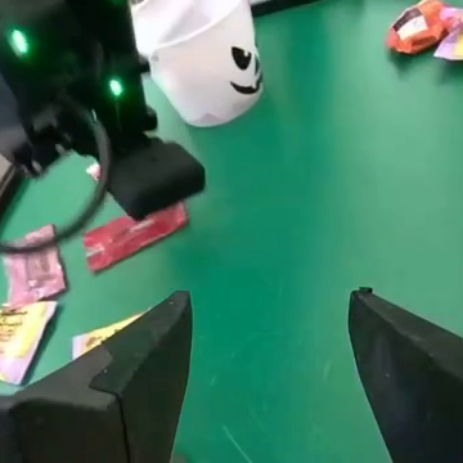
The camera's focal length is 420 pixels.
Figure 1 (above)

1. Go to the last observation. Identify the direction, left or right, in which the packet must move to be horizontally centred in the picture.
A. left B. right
B. right
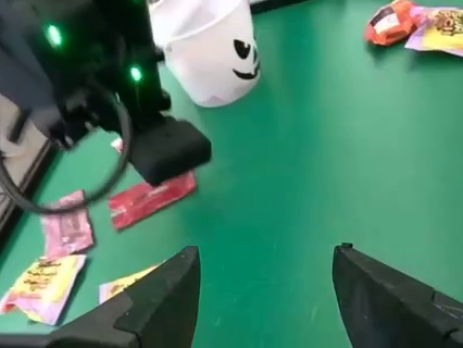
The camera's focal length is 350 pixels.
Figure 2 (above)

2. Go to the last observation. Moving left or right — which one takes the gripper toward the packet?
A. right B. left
B. left
